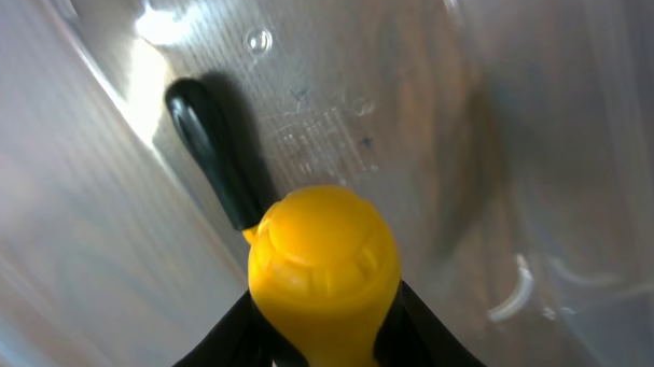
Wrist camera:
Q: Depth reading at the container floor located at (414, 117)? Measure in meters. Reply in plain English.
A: I'd estimate 0.16 m.
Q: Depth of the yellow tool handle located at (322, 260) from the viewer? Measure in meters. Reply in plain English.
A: It's roughly 0.07 m from the lens.
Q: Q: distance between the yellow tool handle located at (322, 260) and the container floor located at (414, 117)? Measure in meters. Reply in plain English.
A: Around 0.11 m.
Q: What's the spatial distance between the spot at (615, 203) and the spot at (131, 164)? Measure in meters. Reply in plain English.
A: ~0.25 m
